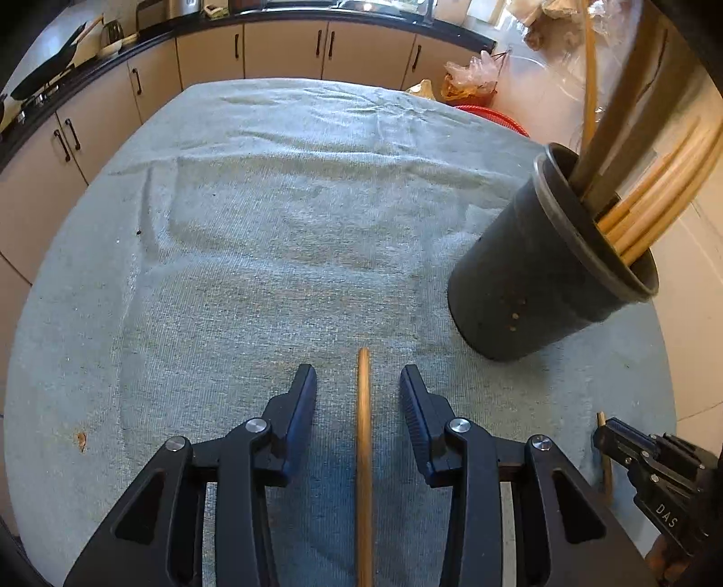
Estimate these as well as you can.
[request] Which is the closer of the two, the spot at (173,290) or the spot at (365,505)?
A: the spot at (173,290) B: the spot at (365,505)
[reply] B
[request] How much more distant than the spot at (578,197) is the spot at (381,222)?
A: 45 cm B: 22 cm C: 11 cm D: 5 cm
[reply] C
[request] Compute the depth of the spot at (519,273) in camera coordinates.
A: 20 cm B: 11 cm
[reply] B
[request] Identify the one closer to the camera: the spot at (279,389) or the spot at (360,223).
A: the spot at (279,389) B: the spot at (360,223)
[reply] A
